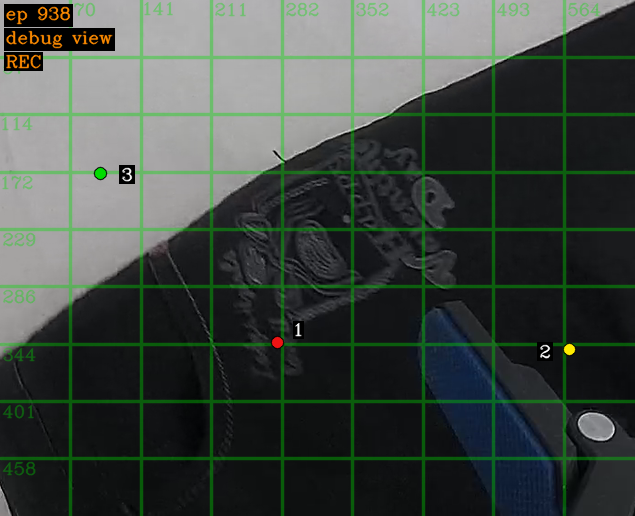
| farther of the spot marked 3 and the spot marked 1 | the spot marked 3 |
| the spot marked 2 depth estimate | 0.210 meters |
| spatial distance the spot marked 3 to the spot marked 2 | 0.234 meters |
